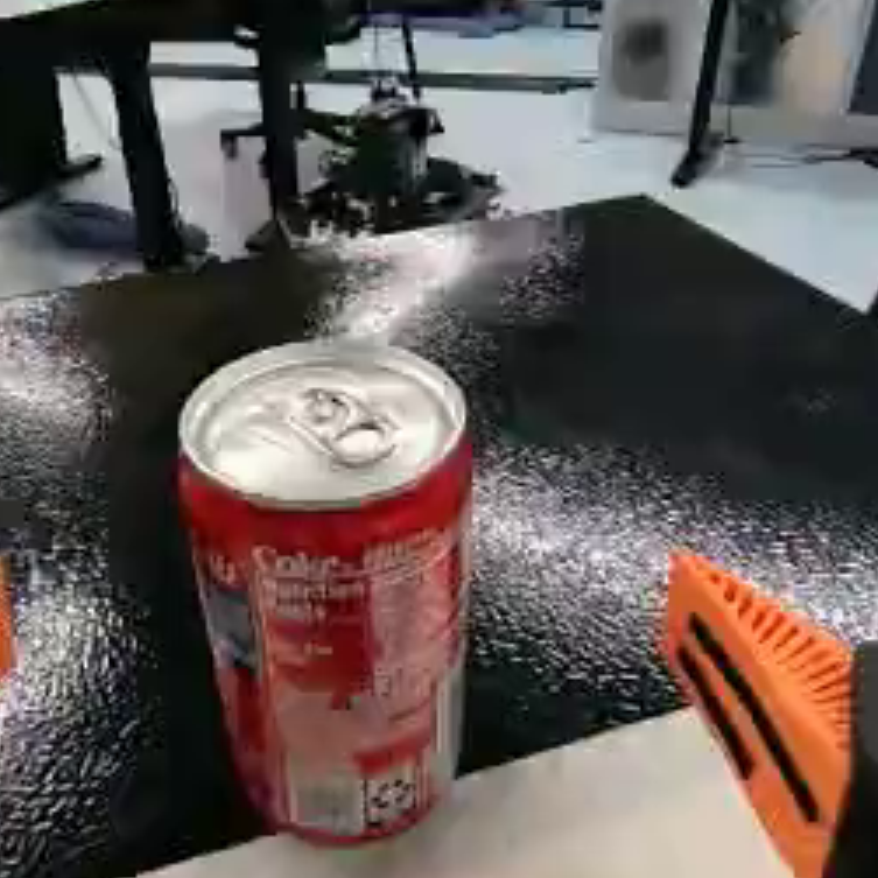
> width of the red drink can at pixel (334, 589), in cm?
5.2 cm
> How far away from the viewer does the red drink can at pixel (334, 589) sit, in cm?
14.8 cm
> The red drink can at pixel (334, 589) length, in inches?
4.4 in
